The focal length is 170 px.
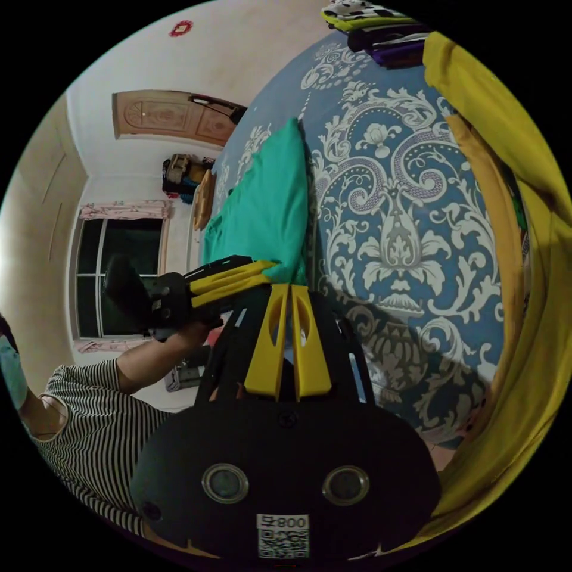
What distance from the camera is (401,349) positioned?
166mm

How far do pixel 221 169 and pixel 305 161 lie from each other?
1.114 metres

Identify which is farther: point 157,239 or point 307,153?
point 157,239

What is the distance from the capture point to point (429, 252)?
142mm

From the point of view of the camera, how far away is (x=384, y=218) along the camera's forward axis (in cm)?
18.4

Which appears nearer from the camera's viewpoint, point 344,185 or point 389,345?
point 389,345

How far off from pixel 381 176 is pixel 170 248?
472.3 centimetres

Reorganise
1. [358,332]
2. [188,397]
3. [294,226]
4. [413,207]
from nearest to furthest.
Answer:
[413,207]
[358,332]
[294,226]
[188,397]

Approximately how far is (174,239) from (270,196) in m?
4.472

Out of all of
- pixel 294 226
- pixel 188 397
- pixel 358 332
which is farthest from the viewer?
pixel 188 397

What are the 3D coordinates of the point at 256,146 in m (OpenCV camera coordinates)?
(-0.132, -0.598, 0.529)

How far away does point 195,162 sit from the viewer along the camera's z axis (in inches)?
114.98

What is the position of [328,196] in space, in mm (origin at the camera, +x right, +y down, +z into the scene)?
(69, -167, 259)

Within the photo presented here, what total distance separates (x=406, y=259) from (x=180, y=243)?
15.552 feet

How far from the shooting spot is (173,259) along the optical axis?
3639mm

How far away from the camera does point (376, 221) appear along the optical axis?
19.4cm

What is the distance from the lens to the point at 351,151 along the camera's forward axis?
0.210 m

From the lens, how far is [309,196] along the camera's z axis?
0.297 meters

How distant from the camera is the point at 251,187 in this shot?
0.478m

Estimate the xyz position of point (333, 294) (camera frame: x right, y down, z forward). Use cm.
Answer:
(7.0, 0.3, 25.2)

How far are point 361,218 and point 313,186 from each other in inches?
5.37

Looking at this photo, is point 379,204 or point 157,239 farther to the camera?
point 157,239

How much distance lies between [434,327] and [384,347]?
66mm
